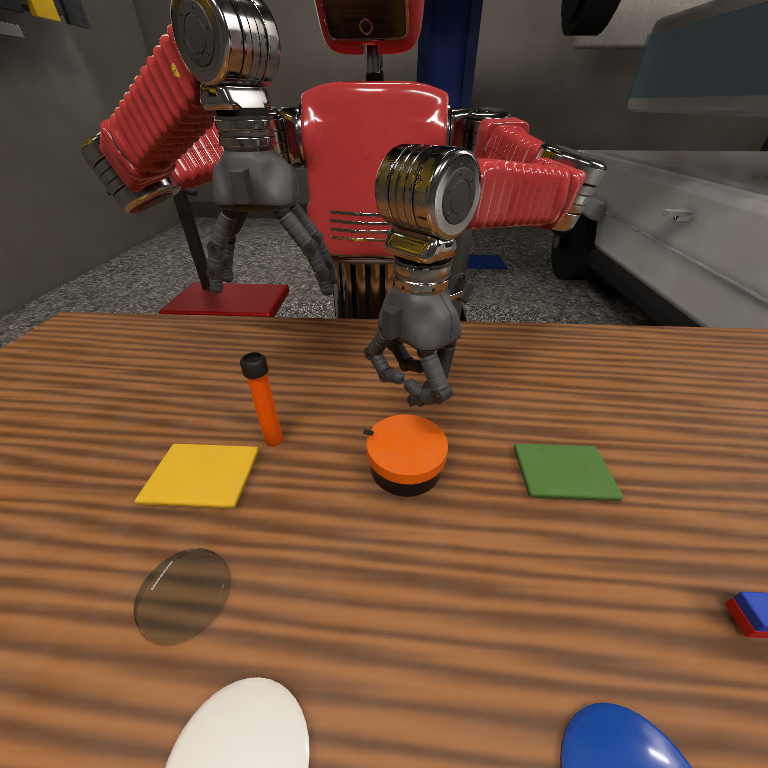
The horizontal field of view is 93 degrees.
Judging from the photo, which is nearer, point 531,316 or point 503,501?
point 503,501

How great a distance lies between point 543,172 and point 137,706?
639mm

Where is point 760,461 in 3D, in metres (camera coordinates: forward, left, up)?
(0.518, -0.543, -0.112)

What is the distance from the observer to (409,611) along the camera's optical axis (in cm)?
36.4

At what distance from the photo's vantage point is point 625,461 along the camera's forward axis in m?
0.518

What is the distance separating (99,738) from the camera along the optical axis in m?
0.291

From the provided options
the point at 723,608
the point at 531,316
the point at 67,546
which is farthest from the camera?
the point at 531,316

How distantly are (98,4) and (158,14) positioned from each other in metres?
0.678

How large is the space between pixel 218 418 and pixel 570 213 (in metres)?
0.625

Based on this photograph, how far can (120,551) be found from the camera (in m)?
0.412

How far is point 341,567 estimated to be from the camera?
0.399 meters

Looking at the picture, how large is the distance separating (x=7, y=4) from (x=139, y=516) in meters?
3.920

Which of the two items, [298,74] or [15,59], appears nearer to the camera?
[15,59]

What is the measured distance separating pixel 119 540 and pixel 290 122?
0.817m

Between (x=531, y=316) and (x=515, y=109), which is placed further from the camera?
(x=515, y=109)

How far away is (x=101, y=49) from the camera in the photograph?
11.458 feet

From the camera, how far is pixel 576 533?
1.413 feet

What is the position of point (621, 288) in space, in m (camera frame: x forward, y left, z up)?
(2.441, -1.613, 0.649)

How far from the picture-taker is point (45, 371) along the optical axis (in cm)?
68.8

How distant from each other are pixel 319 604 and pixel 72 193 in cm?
440.9

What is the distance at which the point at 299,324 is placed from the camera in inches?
32.92

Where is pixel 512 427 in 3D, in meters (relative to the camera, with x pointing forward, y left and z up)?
(0.572, -0.204, -0.069)

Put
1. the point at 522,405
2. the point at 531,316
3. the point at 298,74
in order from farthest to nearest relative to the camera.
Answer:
the point at 298,74 > the point at 531,316 > the point at 522,405
